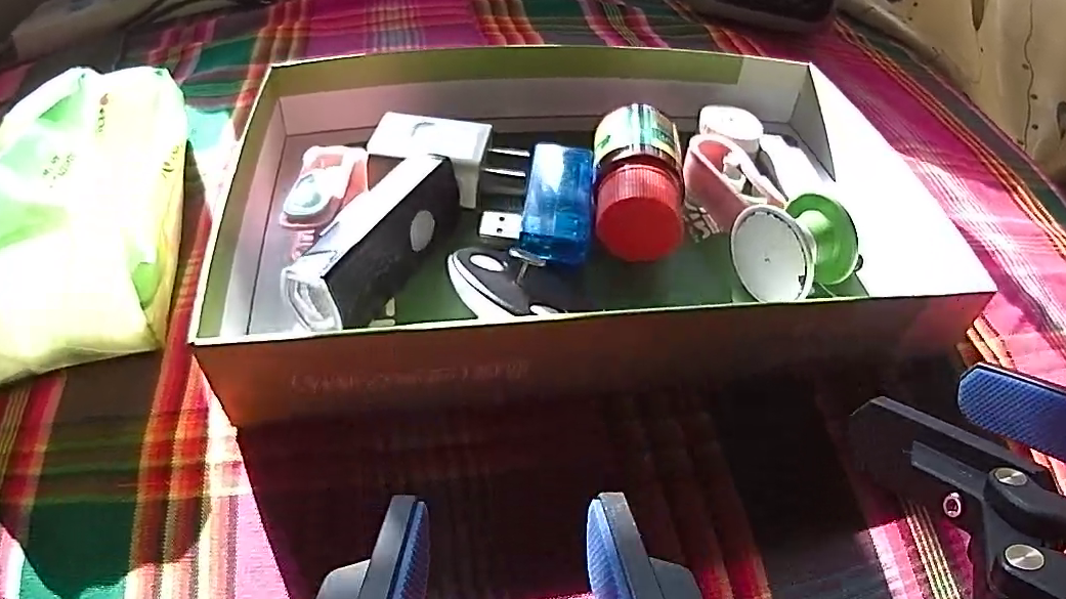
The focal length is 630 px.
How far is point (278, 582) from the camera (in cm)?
13.7
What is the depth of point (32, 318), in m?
0.147
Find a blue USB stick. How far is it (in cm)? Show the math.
Location: (557, 203)
Opposite edges: (525, 199), (593, 212)
Size in pixels = √((593 - 525)² + (212 - 199)²) = 69 px
Actual size ≈ 2.2 cm
Distance = focal length · actual size / size in pixels = 630 · 2.2 / 69 = 20.1 cm
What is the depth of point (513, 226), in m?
0.200
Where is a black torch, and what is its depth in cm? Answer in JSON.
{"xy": [383, 244], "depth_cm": 17.6}
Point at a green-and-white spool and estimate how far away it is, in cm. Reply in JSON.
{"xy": [798, 249], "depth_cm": 17.3}
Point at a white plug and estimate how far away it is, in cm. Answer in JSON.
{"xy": [429, 146], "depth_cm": 20.8}
